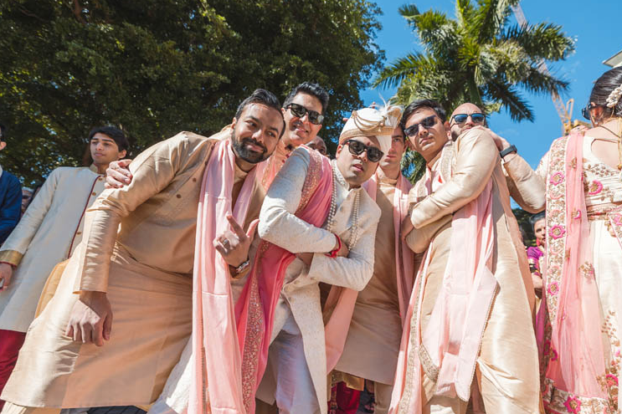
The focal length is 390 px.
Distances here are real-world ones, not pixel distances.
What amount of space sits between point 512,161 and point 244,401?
7.73 ft

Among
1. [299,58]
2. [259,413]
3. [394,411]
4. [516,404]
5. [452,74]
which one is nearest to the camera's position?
[516,404]

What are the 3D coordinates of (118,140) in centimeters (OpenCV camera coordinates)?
(-188, -65, 394)

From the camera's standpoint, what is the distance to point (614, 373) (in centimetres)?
183

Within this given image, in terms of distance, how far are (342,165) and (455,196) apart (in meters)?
0.83

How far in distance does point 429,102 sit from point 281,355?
219 cm

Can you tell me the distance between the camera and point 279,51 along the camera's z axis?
9525mm

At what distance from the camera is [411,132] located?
9.99ft

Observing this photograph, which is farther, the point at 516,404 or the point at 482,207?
the point at 482,207

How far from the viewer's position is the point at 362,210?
2.70 m

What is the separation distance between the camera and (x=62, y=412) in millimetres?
3462

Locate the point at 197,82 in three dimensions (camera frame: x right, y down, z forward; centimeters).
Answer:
(-243, -266, 866)

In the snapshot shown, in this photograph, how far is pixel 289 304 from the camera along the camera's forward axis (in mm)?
2416

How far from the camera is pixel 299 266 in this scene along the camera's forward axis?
2.46 m

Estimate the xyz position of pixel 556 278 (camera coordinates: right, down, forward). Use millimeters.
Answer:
(1394, 410, 2131)

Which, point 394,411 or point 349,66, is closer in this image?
point 394,411

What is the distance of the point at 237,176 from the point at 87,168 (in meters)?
2.21

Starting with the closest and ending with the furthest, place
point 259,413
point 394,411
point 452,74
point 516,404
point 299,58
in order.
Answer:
point 516,404, point 394,411, point 259,413, point 299,58, point 452,74

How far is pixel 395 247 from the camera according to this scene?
304cm

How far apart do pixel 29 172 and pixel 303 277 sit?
464 inches

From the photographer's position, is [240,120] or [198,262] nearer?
[198,262]

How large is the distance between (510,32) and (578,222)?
1515 cm

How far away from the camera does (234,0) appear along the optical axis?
912cm
